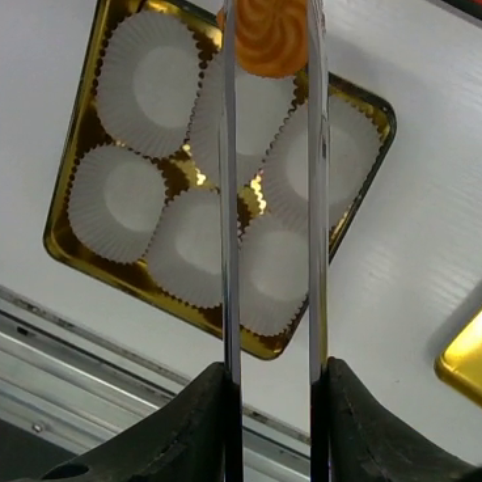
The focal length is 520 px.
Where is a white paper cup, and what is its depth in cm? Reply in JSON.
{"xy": [118, 190], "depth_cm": 34.3}
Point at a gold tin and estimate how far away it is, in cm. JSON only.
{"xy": [109, 13], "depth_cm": 27.6}
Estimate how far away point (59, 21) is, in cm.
32.1
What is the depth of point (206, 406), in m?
0.106
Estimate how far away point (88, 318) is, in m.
0.408
